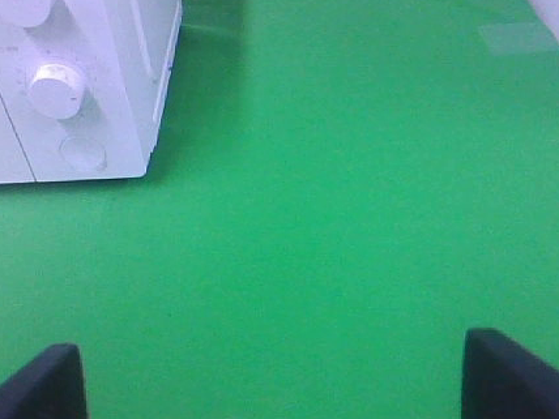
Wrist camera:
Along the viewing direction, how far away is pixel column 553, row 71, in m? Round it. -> Close to 0.67 m.
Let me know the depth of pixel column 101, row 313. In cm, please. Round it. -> Looks like 45 cm.
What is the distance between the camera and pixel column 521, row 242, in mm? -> I'd say 509 mm.
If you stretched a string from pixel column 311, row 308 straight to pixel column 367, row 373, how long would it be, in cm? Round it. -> Just about 6 cm.
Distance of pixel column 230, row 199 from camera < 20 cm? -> No.
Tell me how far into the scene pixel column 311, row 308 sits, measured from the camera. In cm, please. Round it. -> The camera is 46 cm from pixel column 311, row 308.
